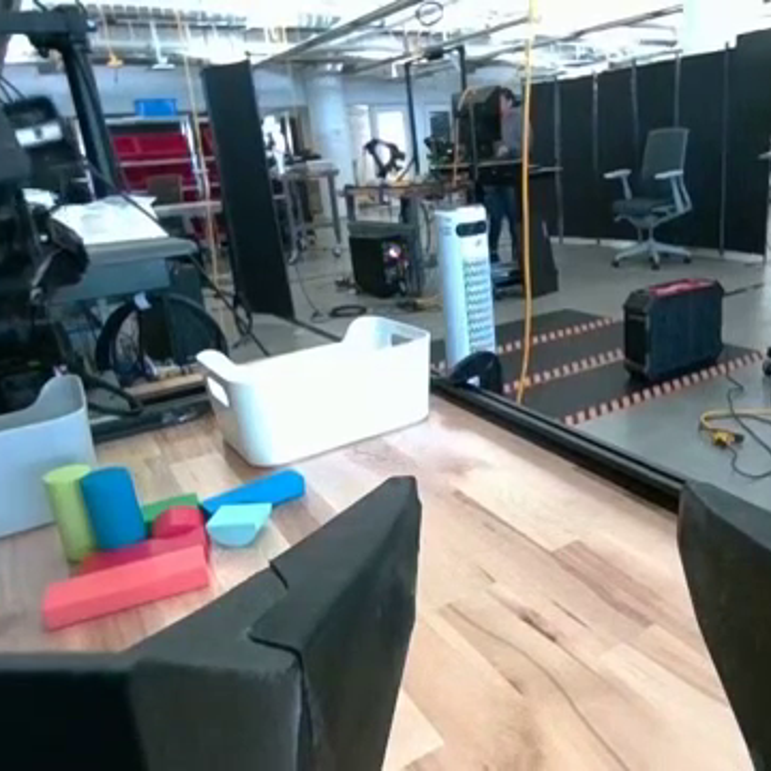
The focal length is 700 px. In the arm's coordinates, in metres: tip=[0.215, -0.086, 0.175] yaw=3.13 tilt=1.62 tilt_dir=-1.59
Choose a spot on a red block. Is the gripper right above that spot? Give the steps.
Red block: pixel (99, 592)
Going straight down, the gripper lands: below the image
Error right in the image ≈ -0.252 m
Error up in the image ≈ 0.257 m
Image right, in the arm's axes = (cos(yaw), sin(yaw)) = (cos(3.13), sin(3.13)) = (-1.000, 0.012)
Image up, in the arm's axes = (-sin(yaw), cos(yaw)) = (-0.012, -1.000)
Move = error right · image right + error up · image up = -0.252 · (-1.000, 0.012) + 0.257 · (-0.012, -1.000) = (0.249, -0.260) m
New position = tip + move = (0.215, -0.086) + (0.249, -0.260) = (0.464, -0.346) m
Distance to move = √(0.249² + (-0.260)²) = 0.360 m
Lined up (within 0.02 m)? 0.360 ≥ 0.02, so no
